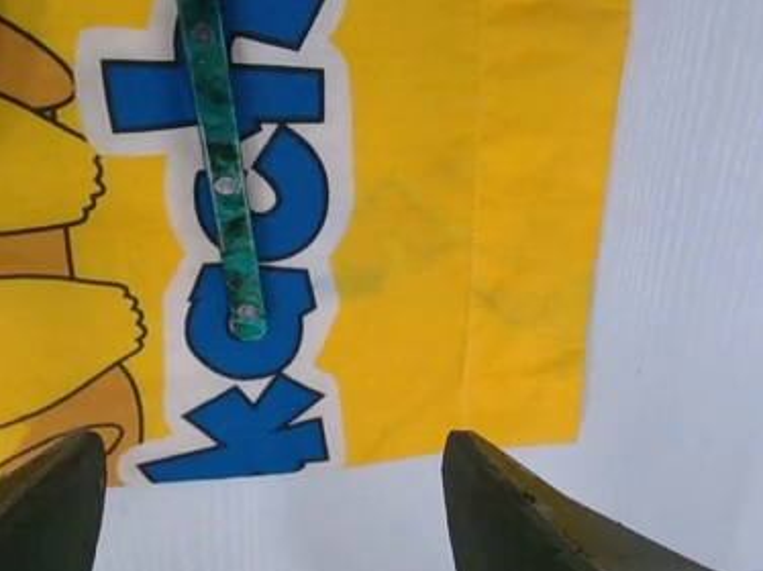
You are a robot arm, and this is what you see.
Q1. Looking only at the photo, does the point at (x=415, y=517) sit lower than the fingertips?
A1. Yes.

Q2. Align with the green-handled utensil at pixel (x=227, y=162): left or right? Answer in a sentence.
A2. The lateral correction needed for the green-handled utensil at pixel (x=227, y=162) is to the left.

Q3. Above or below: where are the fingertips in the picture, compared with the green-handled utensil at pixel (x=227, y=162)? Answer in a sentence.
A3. In the picture, the fingertips are below the green-handled utensil at pixel (x=227, y=162).

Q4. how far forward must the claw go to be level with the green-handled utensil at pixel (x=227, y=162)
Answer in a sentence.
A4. Ignoring sideways offset, the green-handled utensil at pixel (x=227, y=162) is ahead of the fingertips along the tool axis by 122 millimetres.

